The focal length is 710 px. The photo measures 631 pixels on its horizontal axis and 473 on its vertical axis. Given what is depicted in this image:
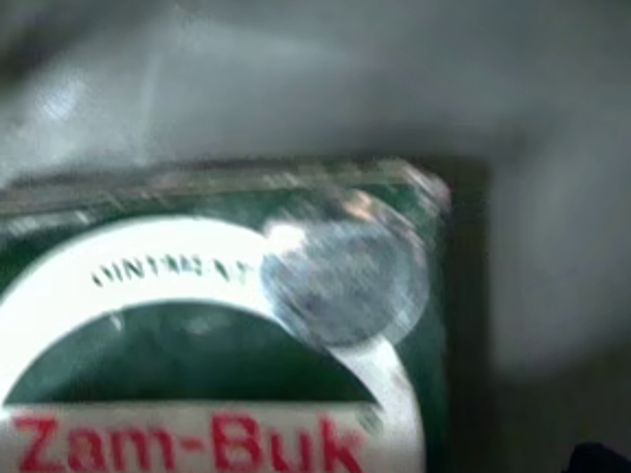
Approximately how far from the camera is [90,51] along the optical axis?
0.099 m

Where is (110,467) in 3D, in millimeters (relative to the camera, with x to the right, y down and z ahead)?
(-26, 29, 86)

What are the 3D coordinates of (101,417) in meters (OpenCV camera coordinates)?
(-0.026, 0.022, 0.086)

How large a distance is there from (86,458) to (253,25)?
0.061 meters

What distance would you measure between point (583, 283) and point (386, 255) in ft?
0.118

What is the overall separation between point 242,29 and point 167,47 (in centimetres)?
1.1

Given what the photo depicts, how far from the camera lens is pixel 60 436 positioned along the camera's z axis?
86 millimetres

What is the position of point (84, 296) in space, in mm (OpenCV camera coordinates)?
(-28, 7, 84)

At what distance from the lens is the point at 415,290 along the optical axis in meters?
0.083

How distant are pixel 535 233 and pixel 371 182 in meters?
0.031

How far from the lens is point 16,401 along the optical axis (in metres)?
0.086

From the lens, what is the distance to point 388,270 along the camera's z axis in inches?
3.26

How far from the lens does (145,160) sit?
101mm

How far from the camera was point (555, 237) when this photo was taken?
10.2 centimetres

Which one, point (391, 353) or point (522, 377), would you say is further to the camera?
point (522, 377)

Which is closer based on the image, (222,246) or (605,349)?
(222,246)

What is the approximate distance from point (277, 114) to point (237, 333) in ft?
0.108

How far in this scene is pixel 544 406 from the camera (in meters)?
0.106

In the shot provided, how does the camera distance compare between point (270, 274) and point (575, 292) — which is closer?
point (270, 274)

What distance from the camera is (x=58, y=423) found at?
86 millimetres

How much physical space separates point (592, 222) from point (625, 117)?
15mm
